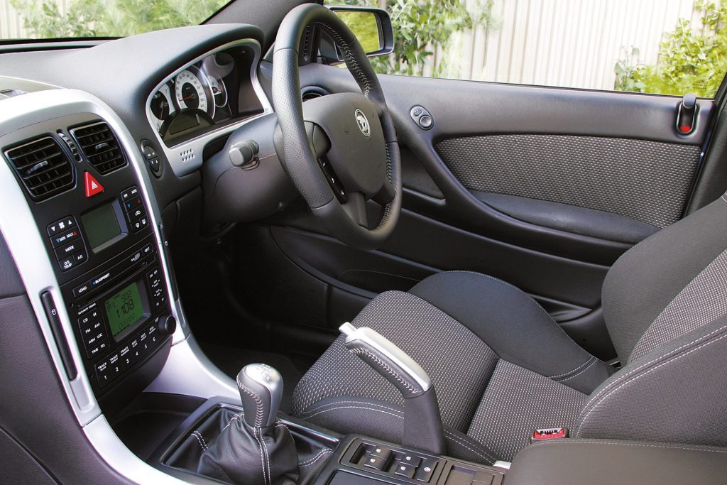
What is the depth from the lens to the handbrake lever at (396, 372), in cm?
101.0
